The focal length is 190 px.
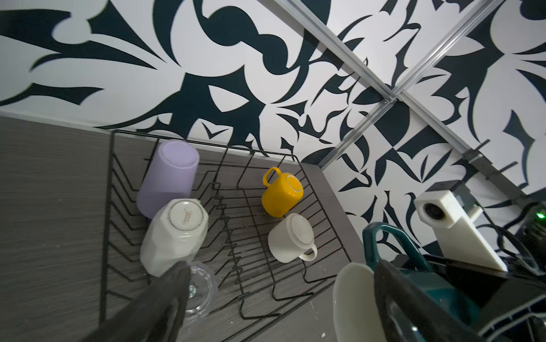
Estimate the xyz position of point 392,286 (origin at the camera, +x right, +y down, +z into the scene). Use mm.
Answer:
(44, 44, 73)

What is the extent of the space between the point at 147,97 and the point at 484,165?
922 millimetres

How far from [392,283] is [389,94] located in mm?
805

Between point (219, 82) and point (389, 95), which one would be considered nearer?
point (219, 82)

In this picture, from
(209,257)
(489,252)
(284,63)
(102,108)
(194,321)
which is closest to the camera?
(489,252)

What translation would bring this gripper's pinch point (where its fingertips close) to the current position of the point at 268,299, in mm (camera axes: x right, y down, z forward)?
(-21, 218, 310)

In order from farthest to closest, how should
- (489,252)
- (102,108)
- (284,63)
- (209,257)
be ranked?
1. (284,63)
2. (102,108)
3. (209,257)
4. (489,252)

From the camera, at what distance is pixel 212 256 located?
384mm

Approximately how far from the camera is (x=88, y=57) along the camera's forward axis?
34.4 centimetres

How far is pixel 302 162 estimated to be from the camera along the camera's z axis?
0.93 metres

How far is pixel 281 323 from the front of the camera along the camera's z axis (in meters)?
0.39

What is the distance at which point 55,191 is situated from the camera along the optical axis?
1.007 feet

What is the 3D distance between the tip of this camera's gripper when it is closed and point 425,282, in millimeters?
144

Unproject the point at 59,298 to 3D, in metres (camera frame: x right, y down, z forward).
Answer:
(-0.281, 0.160, 0.244)

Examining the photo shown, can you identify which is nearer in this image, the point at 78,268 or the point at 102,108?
the point at 78,268

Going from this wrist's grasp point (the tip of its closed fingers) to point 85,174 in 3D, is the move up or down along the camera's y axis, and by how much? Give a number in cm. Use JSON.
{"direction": "up", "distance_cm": 3.3}

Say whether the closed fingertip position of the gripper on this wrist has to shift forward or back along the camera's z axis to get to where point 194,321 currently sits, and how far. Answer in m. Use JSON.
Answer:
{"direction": "forward", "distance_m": 0.129}

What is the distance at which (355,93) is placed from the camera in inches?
27.81

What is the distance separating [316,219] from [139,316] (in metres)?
0.67

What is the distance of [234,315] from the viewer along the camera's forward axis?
34.7 cm

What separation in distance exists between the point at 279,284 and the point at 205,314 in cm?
24.5

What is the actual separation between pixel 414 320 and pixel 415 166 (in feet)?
2.60

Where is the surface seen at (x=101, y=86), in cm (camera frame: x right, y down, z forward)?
(-35.6, -14.6, 38.1)

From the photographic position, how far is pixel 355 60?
1.824ft

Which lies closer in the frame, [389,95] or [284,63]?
[284,63]

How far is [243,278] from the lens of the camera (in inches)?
15.75

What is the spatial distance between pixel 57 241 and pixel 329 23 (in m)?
0.65
